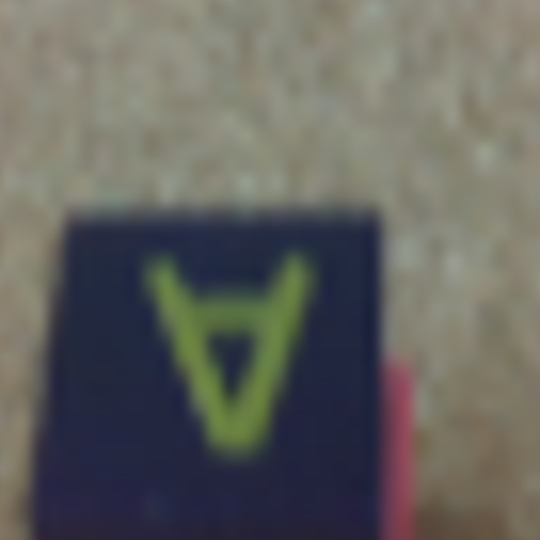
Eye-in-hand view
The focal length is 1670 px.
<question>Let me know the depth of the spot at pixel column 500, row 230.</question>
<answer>About 25.7cm.</answer>
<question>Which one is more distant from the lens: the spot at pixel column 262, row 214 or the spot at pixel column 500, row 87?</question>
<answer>The spot at pixel column 500, row 87.</answer>
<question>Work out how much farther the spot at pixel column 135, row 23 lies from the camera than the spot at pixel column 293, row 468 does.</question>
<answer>About 13.0cm.</answer>
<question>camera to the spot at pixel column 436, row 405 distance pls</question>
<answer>About 24.0cm.</answer>
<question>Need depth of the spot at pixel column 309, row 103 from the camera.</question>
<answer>About 27.5cm.</answer>
